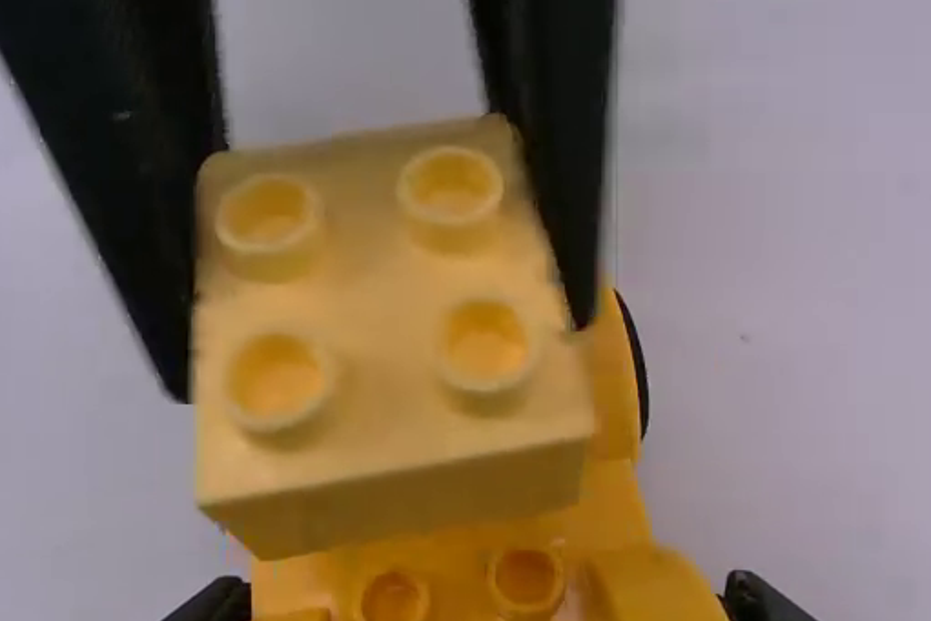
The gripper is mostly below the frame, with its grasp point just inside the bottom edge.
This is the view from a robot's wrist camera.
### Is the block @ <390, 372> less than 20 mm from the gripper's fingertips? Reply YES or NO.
NO.

